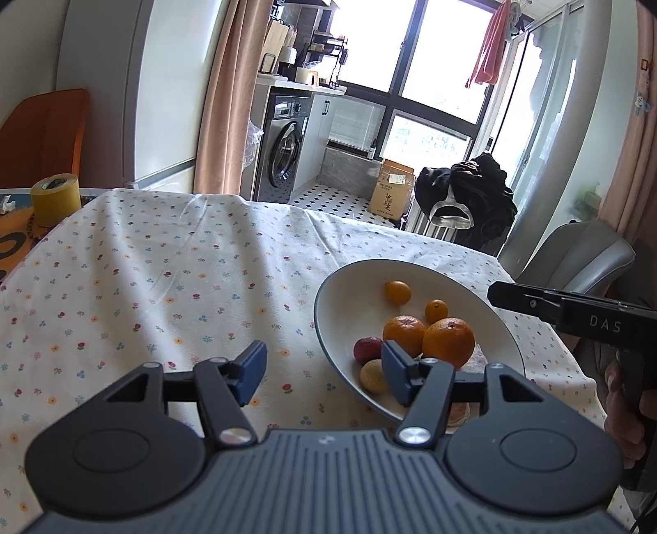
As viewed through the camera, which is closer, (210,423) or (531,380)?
(210,423)

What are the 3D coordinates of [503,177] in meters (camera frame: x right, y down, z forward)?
(0.727, -0.393, 1.049)

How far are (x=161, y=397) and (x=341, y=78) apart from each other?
9.617 ft

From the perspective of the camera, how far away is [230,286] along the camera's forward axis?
28.8 centimetres

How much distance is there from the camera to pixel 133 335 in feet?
0.65

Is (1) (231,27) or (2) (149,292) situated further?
(1) (231,27)

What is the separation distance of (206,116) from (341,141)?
1939 millimetres

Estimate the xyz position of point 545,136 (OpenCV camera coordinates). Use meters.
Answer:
(1.065, -0.662, 1.073)

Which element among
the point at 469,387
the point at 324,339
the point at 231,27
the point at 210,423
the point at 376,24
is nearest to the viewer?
the point at 210,423

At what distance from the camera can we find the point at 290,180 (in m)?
2.03

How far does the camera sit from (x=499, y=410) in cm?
5.9

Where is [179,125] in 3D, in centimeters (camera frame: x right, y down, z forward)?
(-48.9, -50.0, 85.3)

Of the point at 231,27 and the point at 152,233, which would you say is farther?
the point at 231,27

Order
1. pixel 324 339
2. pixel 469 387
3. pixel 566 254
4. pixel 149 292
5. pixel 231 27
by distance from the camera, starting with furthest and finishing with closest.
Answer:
pixel 566 254 → pixel 231 27 → pixel 149 292 → pixel 324 339 → pixel 469 387

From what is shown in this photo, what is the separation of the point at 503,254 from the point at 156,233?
52.83 inches

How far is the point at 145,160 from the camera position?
0.77 m

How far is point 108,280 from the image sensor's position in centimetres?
23.6

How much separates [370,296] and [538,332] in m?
0.27

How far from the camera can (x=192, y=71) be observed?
0.78m

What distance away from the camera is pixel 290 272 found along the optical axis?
1.074ft

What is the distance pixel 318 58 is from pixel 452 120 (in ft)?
4.28

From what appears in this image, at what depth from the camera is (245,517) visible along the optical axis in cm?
3.7

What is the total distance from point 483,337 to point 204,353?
264 mm
